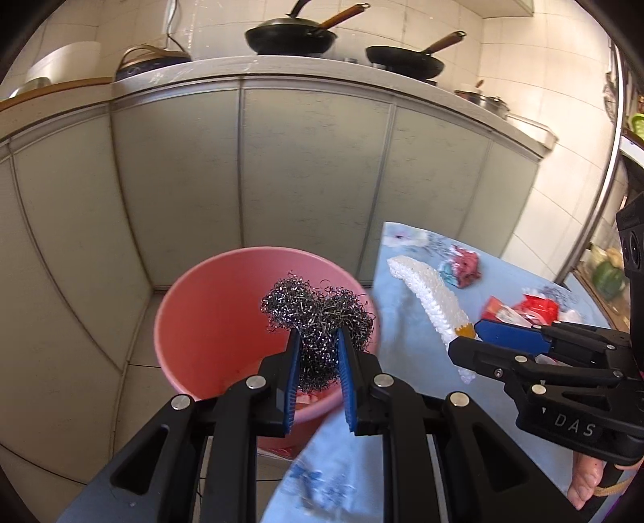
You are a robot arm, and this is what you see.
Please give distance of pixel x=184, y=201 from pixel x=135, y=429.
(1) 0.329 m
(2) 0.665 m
2
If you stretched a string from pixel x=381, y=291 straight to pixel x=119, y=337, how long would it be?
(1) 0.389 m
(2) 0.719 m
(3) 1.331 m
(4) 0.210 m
2
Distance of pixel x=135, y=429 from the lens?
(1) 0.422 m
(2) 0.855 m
1
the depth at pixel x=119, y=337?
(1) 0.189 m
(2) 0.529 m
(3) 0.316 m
2
